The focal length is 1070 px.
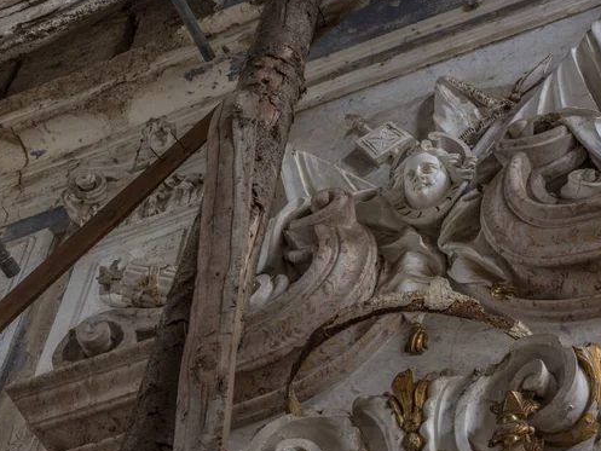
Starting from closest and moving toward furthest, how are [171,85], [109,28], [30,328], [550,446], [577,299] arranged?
[550,446] < [577,299] < [30,328] < [171,85] < [109,28]

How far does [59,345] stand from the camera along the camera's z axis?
304 cm

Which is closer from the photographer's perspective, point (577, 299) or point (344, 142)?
point (577, 299)

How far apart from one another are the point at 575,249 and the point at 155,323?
1.16m

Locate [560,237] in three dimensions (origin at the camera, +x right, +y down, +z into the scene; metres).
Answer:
(0.61, 0.03, 2.49)

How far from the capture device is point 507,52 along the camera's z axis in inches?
148

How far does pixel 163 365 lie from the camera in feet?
5.43

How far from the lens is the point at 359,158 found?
3.56 m

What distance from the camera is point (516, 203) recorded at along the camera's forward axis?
8.61 feet

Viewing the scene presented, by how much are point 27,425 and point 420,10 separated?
221cm

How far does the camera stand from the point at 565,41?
365 cm

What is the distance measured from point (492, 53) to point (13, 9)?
323 cm

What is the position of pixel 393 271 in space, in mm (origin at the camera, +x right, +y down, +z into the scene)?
(239, 118, 2739)

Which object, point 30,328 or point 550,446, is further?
point 30,328

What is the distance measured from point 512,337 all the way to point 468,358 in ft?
0.37

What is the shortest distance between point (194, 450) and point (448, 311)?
93 centimetres

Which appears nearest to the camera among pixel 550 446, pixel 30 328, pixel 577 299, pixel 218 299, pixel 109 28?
pixel 218 299

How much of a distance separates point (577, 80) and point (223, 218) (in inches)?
67.2

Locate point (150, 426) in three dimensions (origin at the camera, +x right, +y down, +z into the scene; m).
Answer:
(-0.21, 0.29, 1.53)

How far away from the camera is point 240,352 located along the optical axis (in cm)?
257

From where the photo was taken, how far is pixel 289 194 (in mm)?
3330

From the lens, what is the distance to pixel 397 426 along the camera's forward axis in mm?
2147

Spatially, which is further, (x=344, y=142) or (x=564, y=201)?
(x=344, y=142)
